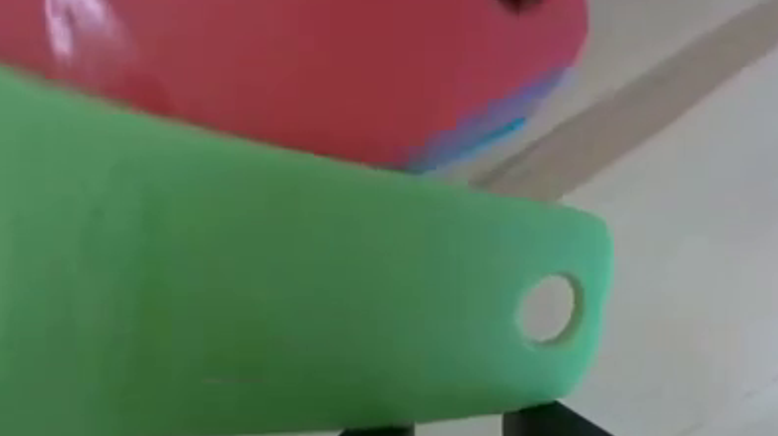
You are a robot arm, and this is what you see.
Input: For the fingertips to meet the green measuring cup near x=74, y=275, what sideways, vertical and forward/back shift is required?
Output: left by 4.8 centimeters, up by 3.3 centimeters, back by 2.6 centimeters
